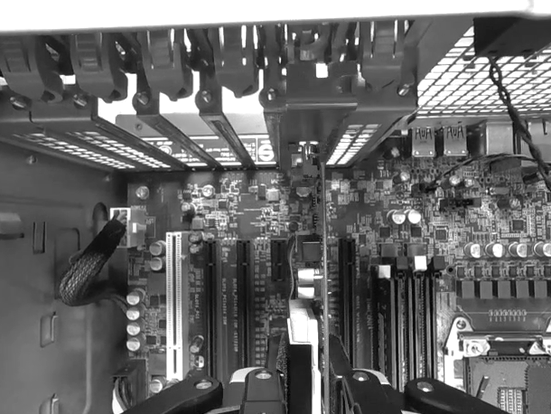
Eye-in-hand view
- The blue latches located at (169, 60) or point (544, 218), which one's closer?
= blue latches located at (169, 60)
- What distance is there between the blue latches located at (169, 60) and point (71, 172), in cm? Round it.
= 11
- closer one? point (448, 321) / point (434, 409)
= point (434, 409)
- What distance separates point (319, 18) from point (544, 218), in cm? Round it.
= 21
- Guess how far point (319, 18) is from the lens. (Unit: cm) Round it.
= 7
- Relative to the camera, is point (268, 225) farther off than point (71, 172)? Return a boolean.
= true
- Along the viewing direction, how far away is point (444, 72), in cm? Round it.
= 13
